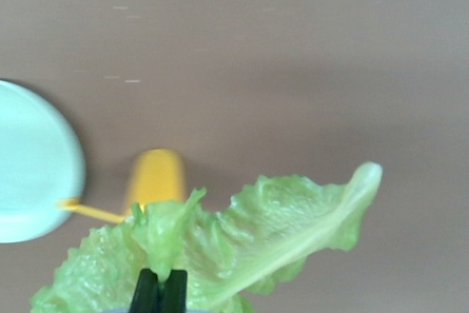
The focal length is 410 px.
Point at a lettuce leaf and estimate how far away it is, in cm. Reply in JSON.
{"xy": [251, 247], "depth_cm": 16.6}
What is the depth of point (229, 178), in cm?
49.2
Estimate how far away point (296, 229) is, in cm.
16.3
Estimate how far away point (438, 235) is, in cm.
53.2
